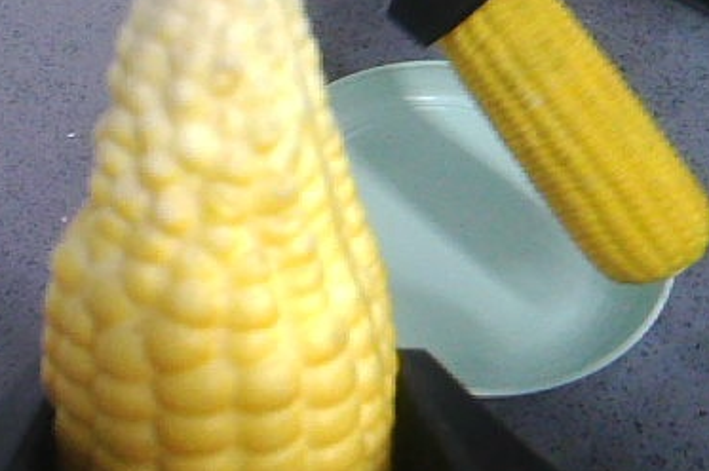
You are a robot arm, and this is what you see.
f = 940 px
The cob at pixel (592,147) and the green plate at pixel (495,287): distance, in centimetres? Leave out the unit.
15.4
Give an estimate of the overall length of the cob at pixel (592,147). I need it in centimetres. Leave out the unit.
10.3
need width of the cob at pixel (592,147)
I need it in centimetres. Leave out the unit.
4.0
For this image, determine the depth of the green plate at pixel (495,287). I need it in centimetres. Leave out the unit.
42.9
